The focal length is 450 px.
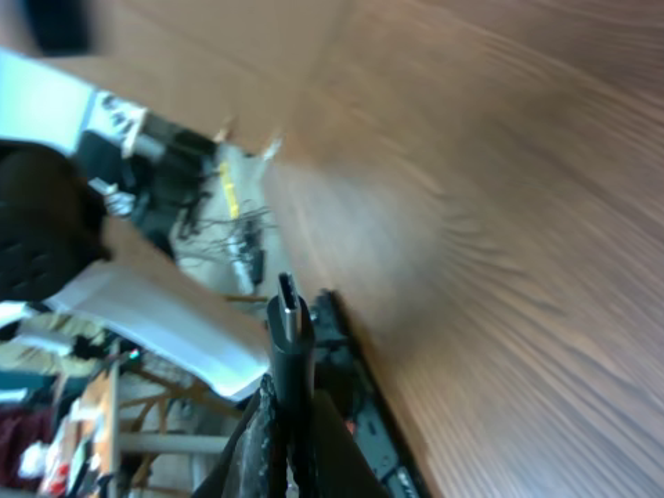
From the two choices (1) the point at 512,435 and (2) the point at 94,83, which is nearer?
(1) the point at 512,435

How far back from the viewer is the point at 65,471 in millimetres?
1482

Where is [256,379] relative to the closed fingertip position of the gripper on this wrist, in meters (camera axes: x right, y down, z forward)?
(-0.064, 0.086, 0.314)

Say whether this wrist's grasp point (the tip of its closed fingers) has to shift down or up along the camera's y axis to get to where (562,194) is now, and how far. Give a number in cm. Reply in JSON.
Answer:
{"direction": "up", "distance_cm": 8.1}

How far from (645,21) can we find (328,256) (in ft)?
1.373

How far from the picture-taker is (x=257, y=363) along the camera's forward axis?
40.5 centimetres

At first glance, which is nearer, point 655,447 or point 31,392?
point 655,447

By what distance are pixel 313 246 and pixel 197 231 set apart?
2.785 metres

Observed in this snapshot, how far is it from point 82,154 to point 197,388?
1.778 metres

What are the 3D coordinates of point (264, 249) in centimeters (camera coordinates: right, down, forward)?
(-35.9, 0.4, 236.6)

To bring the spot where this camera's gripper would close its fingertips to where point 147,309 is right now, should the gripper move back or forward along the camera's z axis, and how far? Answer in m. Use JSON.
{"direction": "forward", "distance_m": 0.226}

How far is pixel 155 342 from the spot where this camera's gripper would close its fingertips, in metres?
0.285

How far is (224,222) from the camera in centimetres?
290.8

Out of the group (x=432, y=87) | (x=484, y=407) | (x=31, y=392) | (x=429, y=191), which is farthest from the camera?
(x=31, y=392)

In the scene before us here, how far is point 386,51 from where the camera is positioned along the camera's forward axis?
2.163ft

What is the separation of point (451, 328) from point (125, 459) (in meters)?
1.439

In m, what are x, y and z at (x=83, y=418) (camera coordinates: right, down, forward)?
(-0.858, 0.586, 1.490)

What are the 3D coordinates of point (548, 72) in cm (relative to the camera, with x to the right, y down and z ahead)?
(20.4, -16.7, 43.5)

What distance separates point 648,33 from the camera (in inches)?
14.67

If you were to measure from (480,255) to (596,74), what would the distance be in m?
0.183

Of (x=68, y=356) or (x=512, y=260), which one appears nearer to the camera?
(x=512, y=260)

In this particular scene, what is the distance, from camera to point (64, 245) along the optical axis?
24.1 centimetres

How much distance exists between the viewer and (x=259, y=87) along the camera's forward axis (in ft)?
2.632

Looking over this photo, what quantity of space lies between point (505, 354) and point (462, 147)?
0.226 m

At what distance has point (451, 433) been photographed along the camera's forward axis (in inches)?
16.28

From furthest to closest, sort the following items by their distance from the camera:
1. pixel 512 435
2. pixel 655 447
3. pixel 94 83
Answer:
1. pixel 94 83
2. pixel 512 435
3. pixel 655 447

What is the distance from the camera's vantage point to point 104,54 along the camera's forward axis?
674 mm
